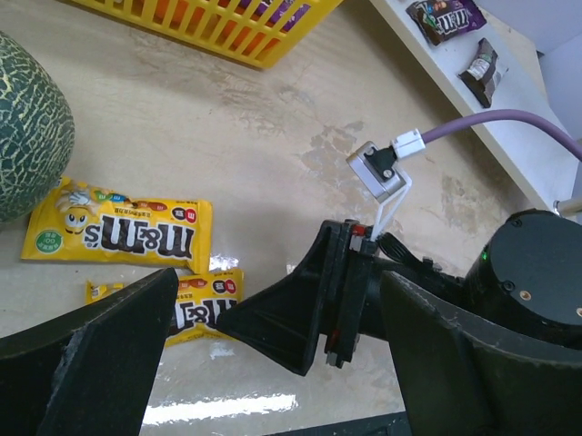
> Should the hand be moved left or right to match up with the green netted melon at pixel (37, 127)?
Left for the green netted melon at pixel (37, 127).
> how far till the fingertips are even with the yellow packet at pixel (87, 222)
It's 8.8 cm.
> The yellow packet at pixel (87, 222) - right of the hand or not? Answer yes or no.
No.
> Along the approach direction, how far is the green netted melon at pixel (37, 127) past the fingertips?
Approximately 7.8 cm.
